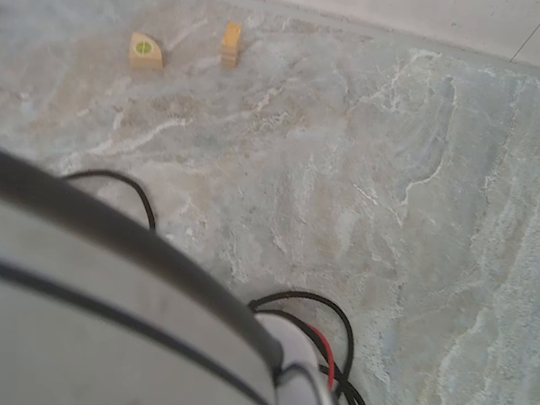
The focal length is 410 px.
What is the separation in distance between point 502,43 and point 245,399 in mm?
538

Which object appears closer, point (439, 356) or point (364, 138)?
point (439, 356)

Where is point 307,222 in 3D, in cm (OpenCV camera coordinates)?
(3.2, 1.6, 35.6)

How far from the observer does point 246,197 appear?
35.7cm

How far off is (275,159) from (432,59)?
0.741ft

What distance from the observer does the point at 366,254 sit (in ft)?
1.155

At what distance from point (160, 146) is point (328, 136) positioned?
157 mm

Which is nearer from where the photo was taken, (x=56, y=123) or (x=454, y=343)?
(x=454, y=343)

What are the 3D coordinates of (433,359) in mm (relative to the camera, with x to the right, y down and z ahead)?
(126, 112, 326)

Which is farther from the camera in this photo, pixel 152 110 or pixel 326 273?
pixel 152 110

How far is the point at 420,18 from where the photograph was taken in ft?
1.555

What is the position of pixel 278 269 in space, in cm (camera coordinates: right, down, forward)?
(0.7, 5.0, 33.6)

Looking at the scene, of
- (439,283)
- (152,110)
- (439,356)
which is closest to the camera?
(439,356)

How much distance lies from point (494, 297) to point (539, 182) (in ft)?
0.435

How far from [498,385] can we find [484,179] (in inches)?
6.77

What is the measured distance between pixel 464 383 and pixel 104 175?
0.325 metres

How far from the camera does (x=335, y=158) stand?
0.386 m

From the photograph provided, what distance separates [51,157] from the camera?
348 millimetres

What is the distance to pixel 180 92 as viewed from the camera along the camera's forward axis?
0.391 metres

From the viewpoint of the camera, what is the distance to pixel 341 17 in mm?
486

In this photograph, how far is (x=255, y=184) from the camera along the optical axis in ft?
1.193

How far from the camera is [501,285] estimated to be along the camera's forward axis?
35.8cm

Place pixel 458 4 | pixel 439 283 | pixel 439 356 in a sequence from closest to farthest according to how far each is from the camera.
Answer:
pixel 439 356 < pixel 439 283 < pixel 458 4
